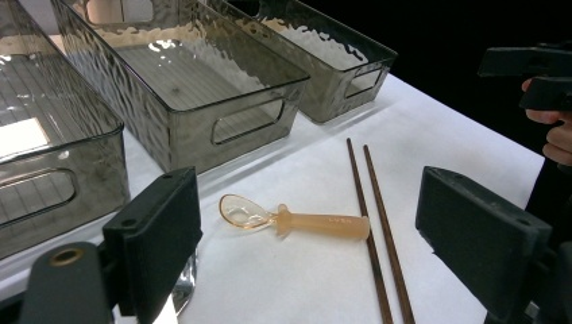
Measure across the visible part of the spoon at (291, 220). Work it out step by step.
Physical span ≈ 12.9 cm
Edge pixels: (219, 208), (368, 234)
Span in the image = sqrt((368 - 219)^2 + (234 - 208)^2) = 151 px
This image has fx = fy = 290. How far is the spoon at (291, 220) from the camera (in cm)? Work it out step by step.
Distance = focal length * physical span / span in the image = 290 * 12.9 / 151 = 24.8 cm
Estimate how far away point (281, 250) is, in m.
0.231
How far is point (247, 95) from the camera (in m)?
0.242
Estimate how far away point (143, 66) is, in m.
0.375
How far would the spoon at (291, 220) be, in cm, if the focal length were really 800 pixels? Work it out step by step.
Distance = focal length * physical span / span in the image = 800 * 12.9 / 151 = 68.3 cm
